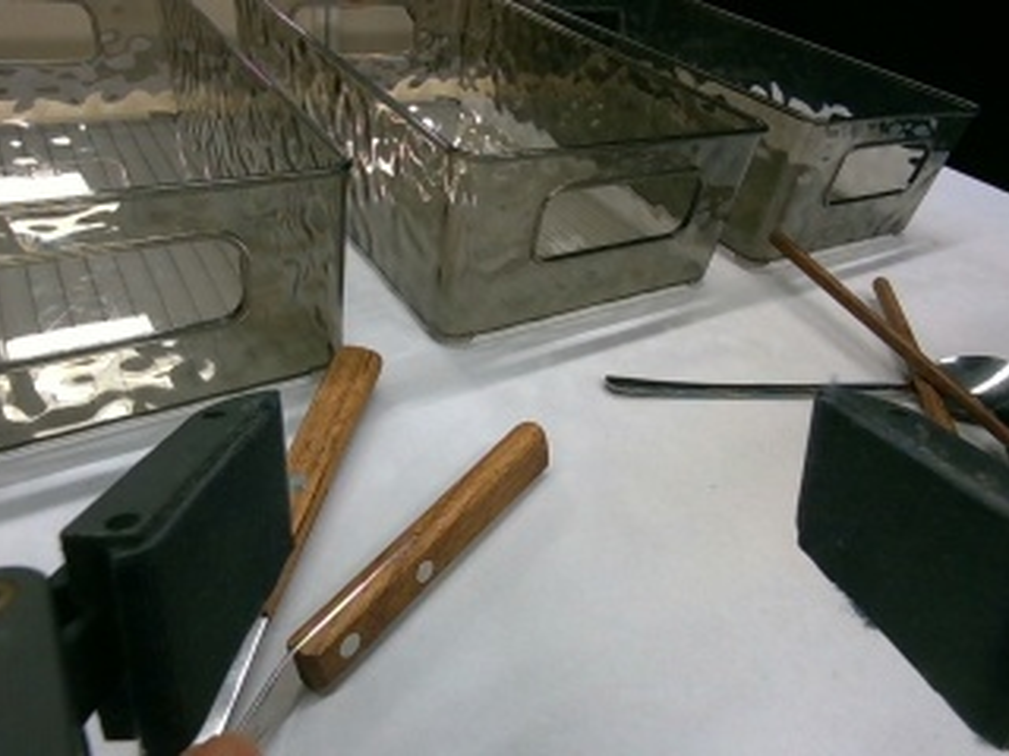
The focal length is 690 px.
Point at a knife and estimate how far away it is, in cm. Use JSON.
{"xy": [332, 641], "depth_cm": 15.5}
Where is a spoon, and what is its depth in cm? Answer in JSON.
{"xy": [994, 379], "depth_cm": 27.3}
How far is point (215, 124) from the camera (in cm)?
32.0
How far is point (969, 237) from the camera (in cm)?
43.1
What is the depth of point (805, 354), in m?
0.299
